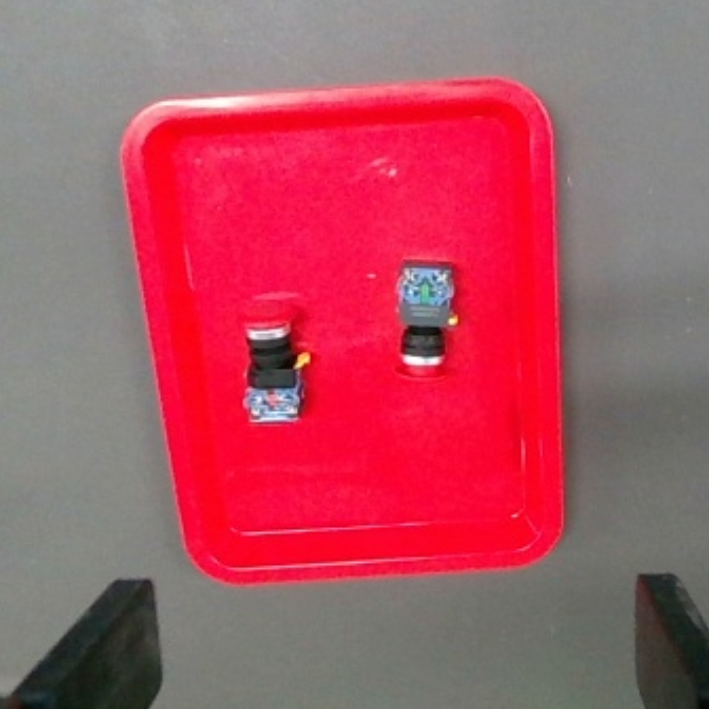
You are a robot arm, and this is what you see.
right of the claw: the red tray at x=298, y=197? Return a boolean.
false
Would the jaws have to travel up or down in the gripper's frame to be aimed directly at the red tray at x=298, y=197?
up
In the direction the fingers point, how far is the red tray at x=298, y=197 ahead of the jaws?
381 millimeters
